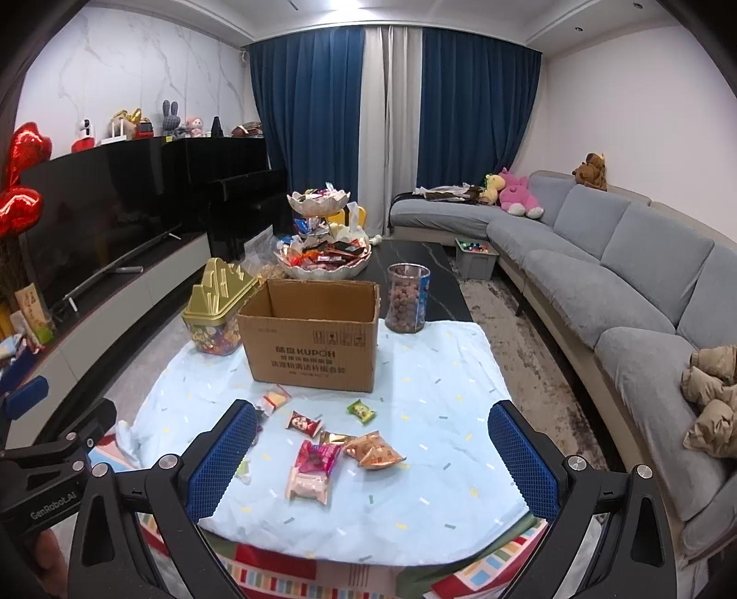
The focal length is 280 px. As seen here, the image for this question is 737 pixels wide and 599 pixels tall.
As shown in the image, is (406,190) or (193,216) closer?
(193,216)

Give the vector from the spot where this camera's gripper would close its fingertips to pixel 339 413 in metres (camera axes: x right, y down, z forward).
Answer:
(-0.058, 0.126, 0.330)

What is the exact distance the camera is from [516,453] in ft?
0.267

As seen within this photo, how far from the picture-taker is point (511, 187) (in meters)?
2.167

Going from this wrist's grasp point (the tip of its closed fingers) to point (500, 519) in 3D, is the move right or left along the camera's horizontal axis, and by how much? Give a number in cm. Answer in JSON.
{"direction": "right", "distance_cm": 17.1}

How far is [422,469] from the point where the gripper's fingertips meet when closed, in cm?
30.8

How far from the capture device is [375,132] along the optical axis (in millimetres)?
2303

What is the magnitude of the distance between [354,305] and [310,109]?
2627mm

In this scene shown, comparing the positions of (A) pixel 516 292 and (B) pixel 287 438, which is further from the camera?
(A) pixel 516 292

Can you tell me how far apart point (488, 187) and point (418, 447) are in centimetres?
264.9

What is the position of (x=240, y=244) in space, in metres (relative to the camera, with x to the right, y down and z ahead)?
(-1.178, -0.642, 2.285)

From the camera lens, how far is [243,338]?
0.455 metres

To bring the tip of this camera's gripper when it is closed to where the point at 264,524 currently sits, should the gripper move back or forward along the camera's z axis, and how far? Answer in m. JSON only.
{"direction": "forward", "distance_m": 0.151}

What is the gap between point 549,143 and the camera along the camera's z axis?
2.066 metres

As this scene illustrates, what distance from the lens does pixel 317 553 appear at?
9.96 inches

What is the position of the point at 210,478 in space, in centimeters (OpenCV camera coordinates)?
(-5.0, 5.0, 6.7)

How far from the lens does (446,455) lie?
0.384 m

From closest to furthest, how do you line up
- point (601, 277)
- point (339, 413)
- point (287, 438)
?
point (287, 438)
point (339, 413)
point (601, 277)

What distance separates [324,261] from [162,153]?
1.670m

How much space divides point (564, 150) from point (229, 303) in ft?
9.474

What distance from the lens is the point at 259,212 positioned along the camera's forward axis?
2.035 m

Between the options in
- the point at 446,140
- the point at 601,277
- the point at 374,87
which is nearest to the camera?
the point at 601,277

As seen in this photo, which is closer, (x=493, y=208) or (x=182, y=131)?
(x=182, y=131)

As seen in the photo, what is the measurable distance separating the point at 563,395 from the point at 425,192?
6.004 ft

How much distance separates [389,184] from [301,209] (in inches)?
81.80

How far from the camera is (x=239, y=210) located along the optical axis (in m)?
1.973

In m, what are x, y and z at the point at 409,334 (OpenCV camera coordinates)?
(0.085, 0.040, 0.655)
